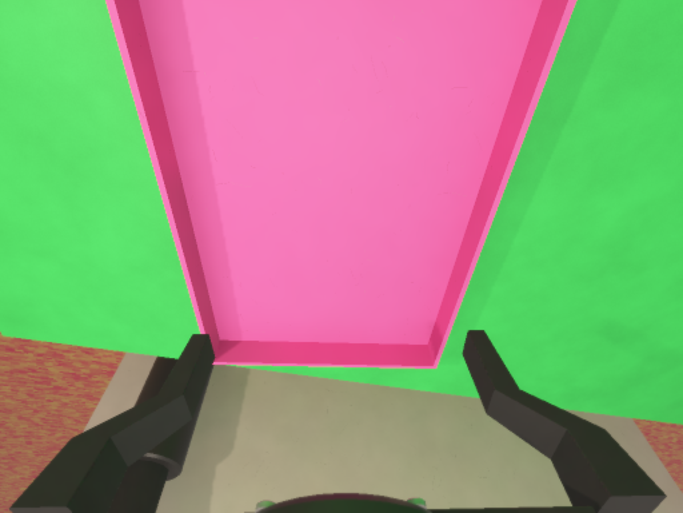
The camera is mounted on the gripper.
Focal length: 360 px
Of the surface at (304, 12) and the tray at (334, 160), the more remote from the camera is the tray at (334, 160).
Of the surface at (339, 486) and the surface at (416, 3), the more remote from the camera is the surface at (339, 486).
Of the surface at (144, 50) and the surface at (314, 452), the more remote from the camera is the surface at (314, 452).
